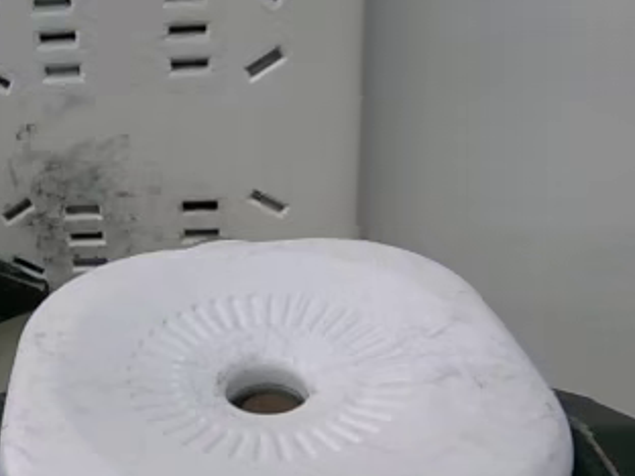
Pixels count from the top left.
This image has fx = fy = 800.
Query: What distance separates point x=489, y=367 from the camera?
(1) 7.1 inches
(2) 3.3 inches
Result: (2) 3.3 inches
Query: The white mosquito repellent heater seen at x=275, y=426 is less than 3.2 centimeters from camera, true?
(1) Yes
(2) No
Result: (2) No
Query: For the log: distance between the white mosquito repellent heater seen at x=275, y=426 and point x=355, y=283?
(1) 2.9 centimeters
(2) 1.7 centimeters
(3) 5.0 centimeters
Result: (1) 2.9 centimeters
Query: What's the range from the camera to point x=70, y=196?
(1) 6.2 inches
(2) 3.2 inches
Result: (1) 6.2 inches
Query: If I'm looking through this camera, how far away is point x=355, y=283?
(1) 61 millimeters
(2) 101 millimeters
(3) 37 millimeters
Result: (2) 101 millimeters
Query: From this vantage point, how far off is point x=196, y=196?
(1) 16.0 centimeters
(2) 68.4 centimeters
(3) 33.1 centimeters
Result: (1) 16.0 centimeters
